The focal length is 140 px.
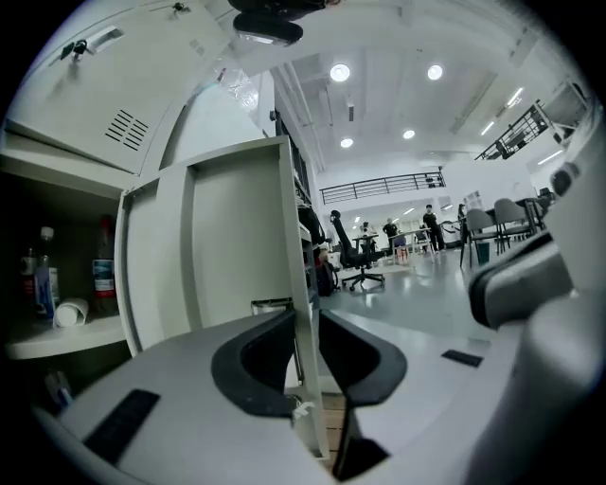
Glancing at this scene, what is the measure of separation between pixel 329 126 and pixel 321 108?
82.9 centimetres

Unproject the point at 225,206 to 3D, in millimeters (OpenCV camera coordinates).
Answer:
(-79, -35, 130)

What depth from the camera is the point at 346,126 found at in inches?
166.80

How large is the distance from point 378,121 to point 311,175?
10.689 ft

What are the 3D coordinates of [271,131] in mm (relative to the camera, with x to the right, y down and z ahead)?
(-506, -1650, 1797)

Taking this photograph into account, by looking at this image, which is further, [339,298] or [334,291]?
[334,291]

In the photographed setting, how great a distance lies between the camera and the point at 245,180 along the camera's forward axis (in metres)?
0.132

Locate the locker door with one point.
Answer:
(228, 246)

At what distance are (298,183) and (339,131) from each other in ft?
9.476

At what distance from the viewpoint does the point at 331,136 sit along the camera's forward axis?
473.6 cm

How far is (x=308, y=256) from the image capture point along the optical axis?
137.6cm

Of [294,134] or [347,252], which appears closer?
[347,252]

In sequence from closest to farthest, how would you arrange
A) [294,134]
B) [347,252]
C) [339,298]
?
[339,298] < [347,252] < [294,134]

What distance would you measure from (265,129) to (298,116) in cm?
312.0

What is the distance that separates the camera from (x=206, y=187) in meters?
0.132

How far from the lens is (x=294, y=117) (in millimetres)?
3515

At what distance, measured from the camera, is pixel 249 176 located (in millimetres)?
132

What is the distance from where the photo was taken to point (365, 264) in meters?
1.929
